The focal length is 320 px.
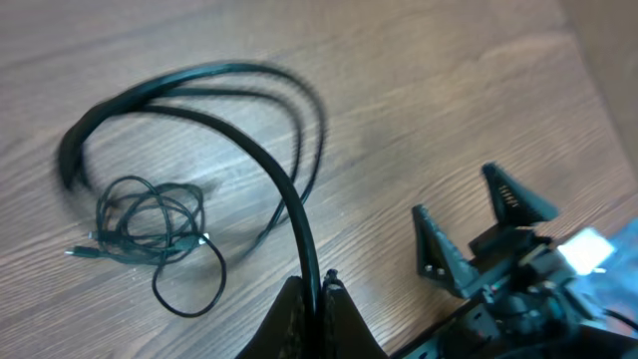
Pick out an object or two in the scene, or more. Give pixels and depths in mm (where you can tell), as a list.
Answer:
- table (429, 91): 554 mm
- black cable (200, 84)

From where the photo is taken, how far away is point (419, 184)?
531 millimetres

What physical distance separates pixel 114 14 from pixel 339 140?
354mm

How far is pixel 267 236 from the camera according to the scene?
0.457 meters

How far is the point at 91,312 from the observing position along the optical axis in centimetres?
39.0

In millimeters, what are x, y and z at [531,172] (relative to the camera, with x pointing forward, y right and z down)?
(599, 394, -15)

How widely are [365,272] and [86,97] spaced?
0.451m

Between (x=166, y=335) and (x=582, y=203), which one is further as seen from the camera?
(x=582, y=203)

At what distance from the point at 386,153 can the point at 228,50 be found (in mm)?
284

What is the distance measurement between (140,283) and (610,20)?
0.922 m

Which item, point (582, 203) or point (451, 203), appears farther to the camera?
point (582, 203)

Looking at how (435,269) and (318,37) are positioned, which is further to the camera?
(318,37)

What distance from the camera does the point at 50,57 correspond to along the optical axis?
40.6 cm

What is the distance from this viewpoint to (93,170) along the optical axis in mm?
406

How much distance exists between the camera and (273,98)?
0.479m

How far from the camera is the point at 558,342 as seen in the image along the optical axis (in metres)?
0.285

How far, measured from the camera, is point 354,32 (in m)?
0.527

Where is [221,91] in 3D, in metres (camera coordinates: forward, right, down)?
(0.459, -0.140, -0.126)
